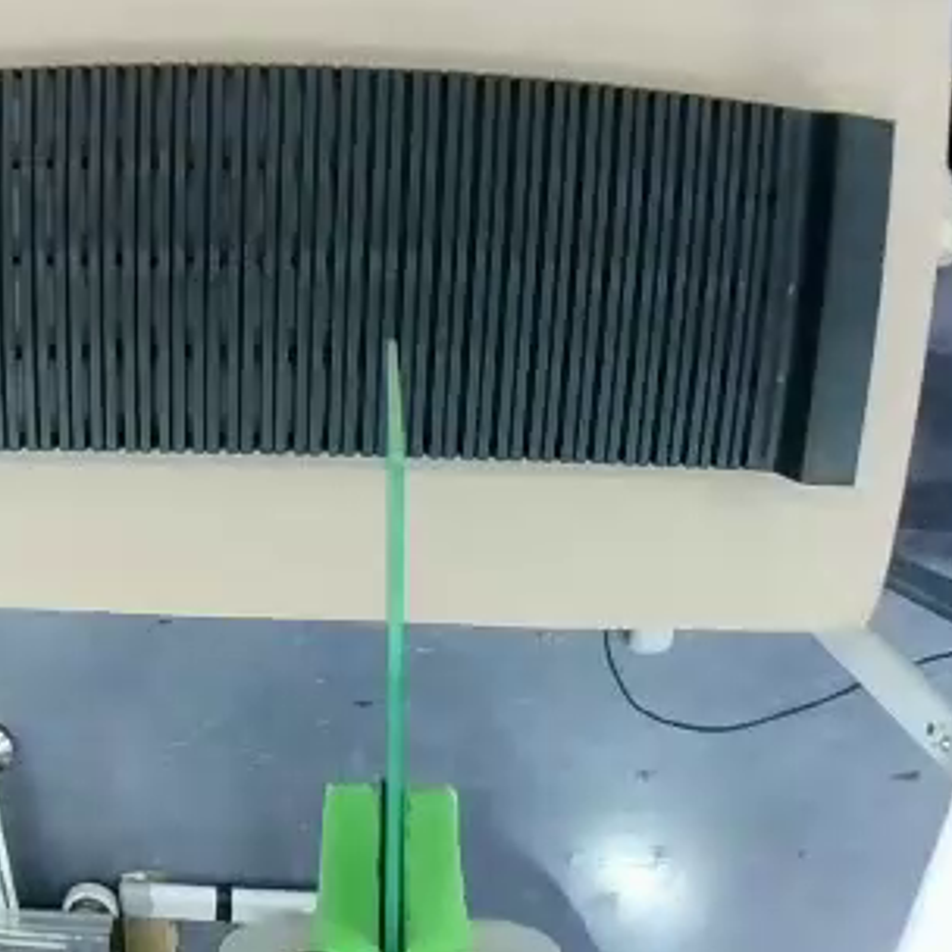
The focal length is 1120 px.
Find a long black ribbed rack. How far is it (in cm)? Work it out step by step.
Pixel: (92, 255)
Endpoints: (353, 454), (362, 69)
Apparent size = sqrt((362 - 353)**2 + (454 - 69)**2) = 385 px
Physical size ~ 17.7 cm
Depth = focal length * physical size / apparent size = 1120 * 17.7 / 385 = 51.5 cm
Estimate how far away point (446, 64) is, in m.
0.48
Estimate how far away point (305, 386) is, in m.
0.51
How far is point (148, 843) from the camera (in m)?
1.66
